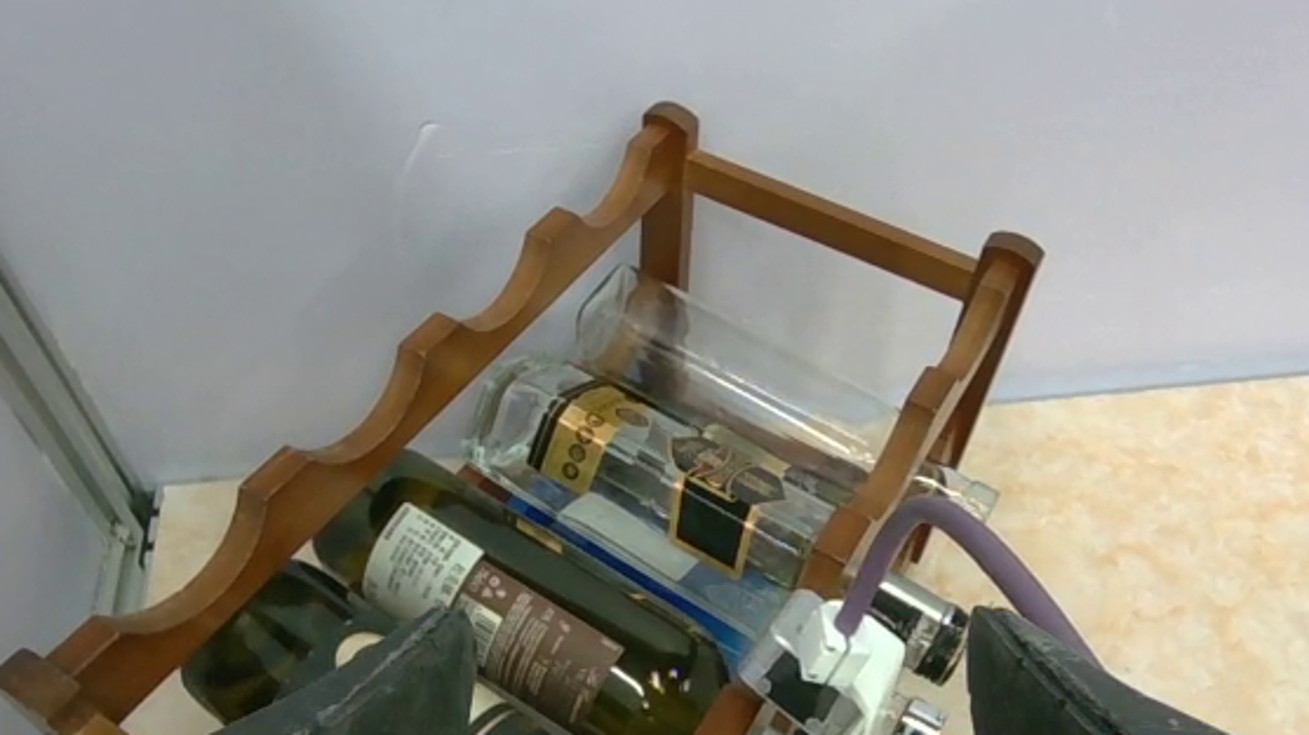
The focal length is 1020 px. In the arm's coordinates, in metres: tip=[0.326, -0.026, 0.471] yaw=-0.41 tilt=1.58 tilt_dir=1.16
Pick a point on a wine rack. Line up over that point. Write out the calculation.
Wine rack: pixel (74, 686)
Spot straight below the gripper: below the picture
Error right in the picture ≈ -0.205 m
Error up in the picture ≈ 0.089 m
Picture right, in the arm's axes = (cos(yaw), sin(yaw)) = (cos(-0.41), sin(-0.41)) = (0.917, -0.399)
Picture up, in the arm's axes = (-sin(yaw), cos(yaw)) = (0.399, 0.917)
Move = error right * picture right + error up * picture up = -0.205 * (0.917, -0.399) + 0.089 * (0.399, 0.917) = (-0.152, 0.163) m
Goal = tip + move = (0.326, -0.026) + (-0.152, 0.163) = (0.174, 0.137) m
Distance to move = sqrt((-0.152)^2 + 0.163^2) = 0.223 m
Lined up before the move (within 0.02 m)? 0.223 >= 0.02, so no
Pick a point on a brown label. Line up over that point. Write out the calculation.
Brown label: pixel (551, 656)
Spot straight below the gripper: below the picture
Error right in the picture ≈ -0.060 m
Error up in the picture ≈ 0.158 m
Picture right, in the arm's axes = (cos(yaw), sin(yaw)) = (cos(-0.41), sin(-0.41)) = (0.917, -0.399)
Picture up, in the arm's axes = (-sin(yaw), cos(yaw)) = (0.399, 0.917)
Move = error right * picture right + error up * picture up = -0.060 * (0.917, -0.399) + 0.158 * (0.399, 0.917) = (0.008, 0.169) m
Goal = tip + move = (0.326, -0.026) + (0.008, 0.169) = (0.334, 0.143) m
Distance to move = sqrt(0.008^2 + 0.169^2) = 0.169 m
Lined up before the move (within 0.02 m)? 0.169 >= 0.02, so no
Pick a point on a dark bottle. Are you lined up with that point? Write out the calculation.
Dark bottle: pixel (301, 609)
Spot straight below the gripper: below the picture
Error right in the picture ≈ -0.166 m
Error up in the picture ≈ 0.166 m
Picture right, in the arm's axes = (cos(yaw), sin(yaw)) = (cos(-0.41), sin(-0.41)) = (0.917, -0.399)
Picture up, in the arm's axes = (-sin(yaw), cos(yaw)) = (0.399, 0.917)
Move = error right * picture right + error up * picture up = -0.166 * (0.917, -0.399) + 0.166 * (0.399, 0.917) = (-0.086, 0.218) m
Goal = tip + move = (0.326, -0.026) + (-0.086, 0.218) = (0.240, 0.192) m
Distance to move = sqrt((-0.086)^2 + 0.218^2) = 0.234 m
Lined up (within 0.02 m)? 0.234 >= 0.02, so no
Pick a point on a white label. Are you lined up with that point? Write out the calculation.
White label: pixel (419, 562)
Spot straight below the gripper: below the picture
Error right in the picture ≈ -0.122 m
Error up in the picture ≈ 0.195 m
Picture right, in the arm's axes = (cos(yaw), sin(yaw)) = (cos(-0.41), sin(-0.41)) = (0.917, -0.399)
Picture up, in the arm's axes = (-sin(yaw), cos(yaw)) = (0.399, 0.917)
Move = error right * picture right + error up * picture up = -0.122 * (0.917, -0.399) + 0.195 * (0.399, 0.917) = (-0.034, 0.227) m
Goal = tip + move = (0.326, -0.026) + (-0.034, 0.227) = (0.292, 0.201) m
Distance to move = sqrt((-0.034)^2 + 0.227^2) = 0.230 m
Lined up (within 0.02 m)? 0.230 >= 0.02, so no
